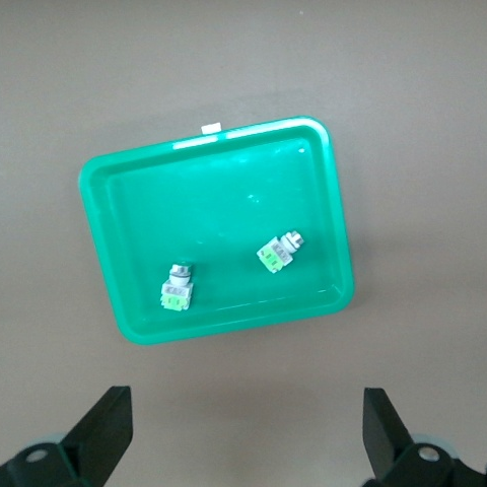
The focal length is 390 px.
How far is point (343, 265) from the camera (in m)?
0.526
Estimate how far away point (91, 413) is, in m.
0.127
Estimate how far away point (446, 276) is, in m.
0.558
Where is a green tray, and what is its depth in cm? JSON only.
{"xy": [202, 200], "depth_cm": 54.0}
